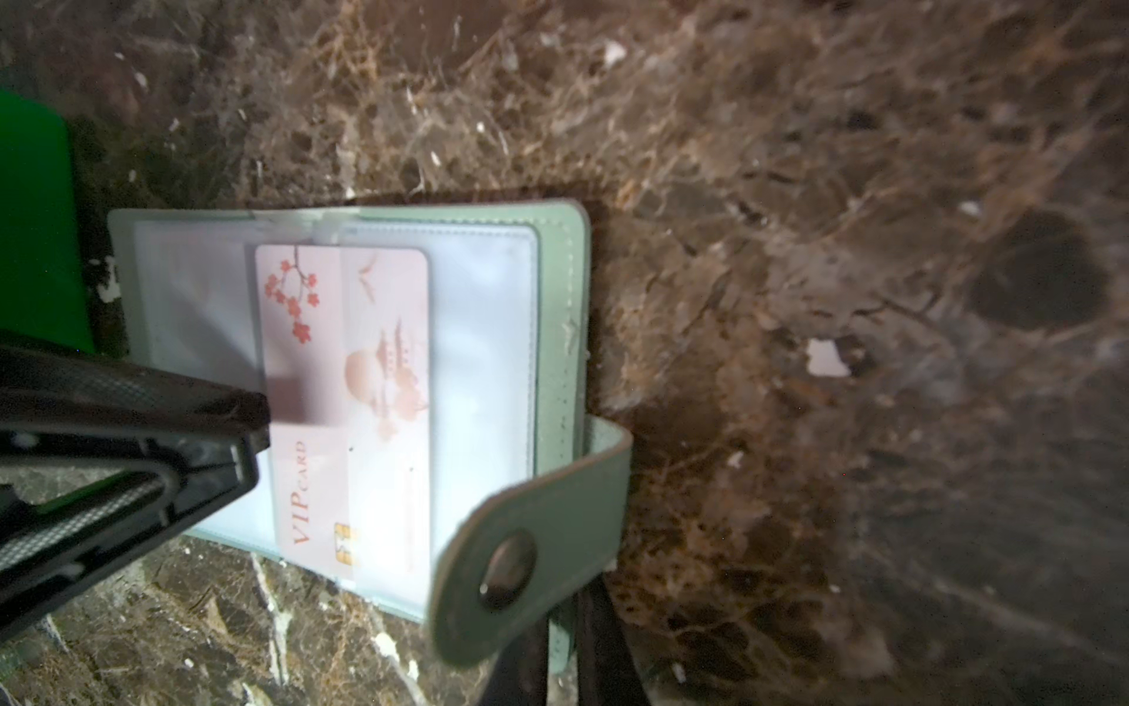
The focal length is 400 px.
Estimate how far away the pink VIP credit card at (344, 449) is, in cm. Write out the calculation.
Physical size ≈ 8.5 cm
Edge pixels: (341, 248), (346, 579)
Size in the image = sqrt((346 - 341)^2 + (579 - 248)^2) = 331 px
Depth = focal length * physical size / size in the image = 400 * 8.5 / 331 = 10.3 cm
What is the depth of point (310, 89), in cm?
10.5
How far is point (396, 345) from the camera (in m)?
0.10
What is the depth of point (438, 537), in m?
0.10
